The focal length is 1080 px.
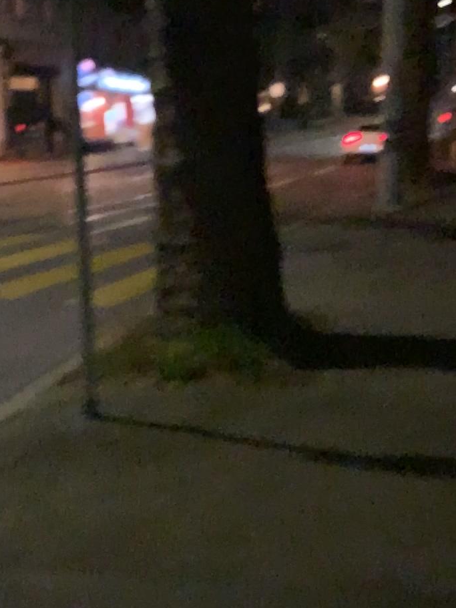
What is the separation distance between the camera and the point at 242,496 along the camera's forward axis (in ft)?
15.4

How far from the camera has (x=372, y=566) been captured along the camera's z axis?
3.88 meters

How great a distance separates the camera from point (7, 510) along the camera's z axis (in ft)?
15.2

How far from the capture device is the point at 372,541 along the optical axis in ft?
13.5

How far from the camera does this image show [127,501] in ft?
15.4
